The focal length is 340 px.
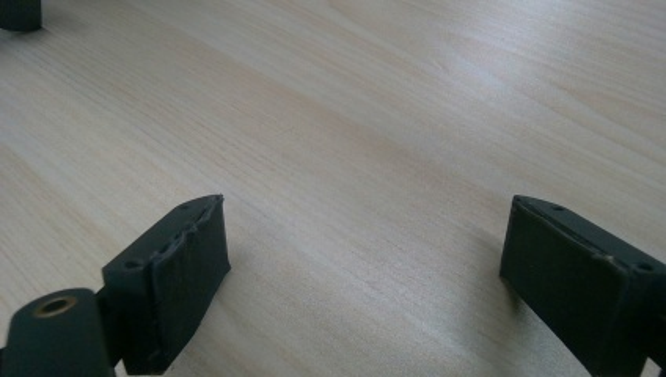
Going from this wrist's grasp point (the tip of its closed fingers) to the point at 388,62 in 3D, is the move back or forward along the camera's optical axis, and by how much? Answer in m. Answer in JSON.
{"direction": "forward", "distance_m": 0.032}

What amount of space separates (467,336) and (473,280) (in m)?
0.016

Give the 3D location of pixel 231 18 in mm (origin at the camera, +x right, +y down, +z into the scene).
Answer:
(-47, -79, 158)

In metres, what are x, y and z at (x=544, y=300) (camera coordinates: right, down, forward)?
(0.046, 0.024, 0.073)

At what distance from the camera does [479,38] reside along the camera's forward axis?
0.152 meters

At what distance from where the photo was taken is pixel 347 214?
11.1cm

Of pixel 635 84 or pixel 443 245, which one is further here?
pixel 635 84

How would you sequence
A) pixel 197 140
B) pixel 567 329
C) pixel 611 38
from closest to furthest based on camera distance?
1. pixel 567 329
2. pixel 197 140
3. pixel 611 38

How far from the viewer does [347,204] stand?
11.2cm

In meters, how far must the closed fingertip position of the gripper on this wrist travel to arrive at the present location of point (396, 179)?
0.017

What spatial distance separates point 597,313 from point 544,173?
69 mm

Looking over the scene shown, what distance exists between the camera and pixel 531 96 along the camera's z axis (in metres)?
0.135

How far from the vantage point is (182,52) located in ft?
0.482

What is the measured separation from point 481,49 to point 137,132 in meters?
0.145

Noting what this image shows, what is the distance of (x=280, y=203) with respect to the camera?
0.369 ft

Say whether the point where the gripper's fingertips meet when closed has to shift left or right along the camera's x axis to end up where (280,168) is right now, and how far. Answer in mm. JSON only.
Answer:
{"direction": "left", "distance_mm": 27}

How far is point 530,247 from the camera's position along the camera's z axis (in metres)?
0.076

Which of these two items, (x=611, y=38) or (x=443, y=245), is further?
(x=611, y=38)

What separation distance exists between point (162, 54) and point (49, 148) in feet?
0.188

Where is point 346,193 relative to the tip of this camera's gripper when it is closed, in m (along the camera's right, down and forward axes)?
(-0.004, -0.005, 0.002)

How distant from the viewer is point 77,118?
0.129 meters

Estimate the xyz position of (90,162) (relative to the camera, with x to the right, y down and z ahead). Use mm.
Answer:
(-86, -9, 120)

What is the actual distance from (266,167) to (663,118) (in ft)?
0.496

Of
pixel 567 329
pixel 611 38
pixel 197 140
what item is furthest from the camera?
pixel 611 38

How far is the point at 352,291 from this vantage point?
0.099 m

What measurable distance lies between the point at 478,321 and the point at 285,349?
0.054m

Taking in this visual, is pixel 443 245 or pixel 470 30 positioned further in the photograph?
pixel 470 30
